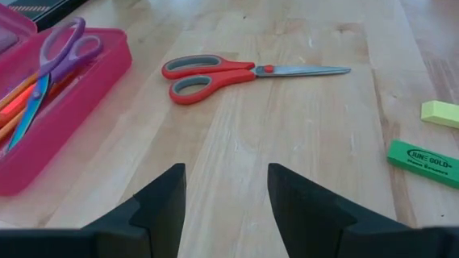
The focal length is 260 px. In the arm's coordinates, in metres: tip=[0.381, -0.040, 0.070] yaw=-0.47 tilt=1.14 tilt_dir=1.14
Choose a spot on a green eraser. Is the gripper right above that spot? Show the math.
Green eraser: at (416, 160)
Where the gripper would land: (233, 247)
Gap right in the image ~ 0.131 m
Gap up in the image ~ 0.049 m
Image right, in the arm's axes = (cos(yaw), sin(yaw)) = (cos(-0.47), sin(-0.47)) = (0.892, -0.453)
Image up, in the arm's axes = (-sin(yaw), cos(yaw)) = (0.453, 0.892)
Move = gap right * image right + gap up * image up = 0.131 * (0.892, -0.453) + 0.049 * (0.453, 0.892) = (0.139, -0.016) m
Target = tip + move = (0.381, -0.040) + (0.139, -0.016) = (0.520, -0.056) m
Distance to move = sqrt(0.139**2 + (-0.016)**2) = 0.140 m
Lined up (within 0.02 m)? 0.140 >= 0.02, so no
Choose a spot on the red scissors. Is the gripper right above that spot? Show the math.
Red scissors: at (206, 70)
Where the gripper would land: (233, 247)
Gap right in the image ~ -0.014 m
Gap up in the image ~ 0.181 m
Image right, in the arm's axes = (cos(yaw), sin(yaw)) = (cos(-0.47), sin(-0.47)) = (0.892, -0.453)
Image up, in the arm's axes = (-sin(yaw), cos(yaw)) = (0.453, 0.892)
Move = gap right * image right + gap up * image up = -0.014 * (0.892, -0.453) + 0.181 * (0.453, 0.892) = (0.070, 0.168) m
Target = tip + move = (0.381, -0.040) + (0.070, 0.168) = (0.451, 0.128) m
Distance to move = sqrt(0.070**2 + 0.168**2) = 0.182 m
Lined up (within 0.02 m)? 0.182 >= 0.02, so no
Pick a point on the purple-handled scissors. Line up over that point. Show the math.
Purple-handled scissors: at (58, 67)
Where the gripper would land: (233, 247)
Gap right in the image ~ -0.171 m
Gap up in the image ~ 0.180 m
Image right, in the arm's axes = (cos(yaw), sin(yaw)) = (cos(-0.47), sin(-0.47)) = (0.892, -0.453)
Image up, in the arm's axes = (-sin(yaw), cos(yaw)) = (0.453, 0.892)
Move = gap right * image right + gap up * image up = -0.171 * (0.892, -0.453) + 0.180 * (0.453, 0.892) = (-0.071, 0.238) m
Target = tip + move = (0.381, -0.040) + (-0.071, 0.238) = (0.310, 0.198) m
Distance to move = sqrt((-0.071)**2 + 0.238**2) = 0.248 m
Lined up already (within 0.02 m)? 0.248 >= 0.02, so no
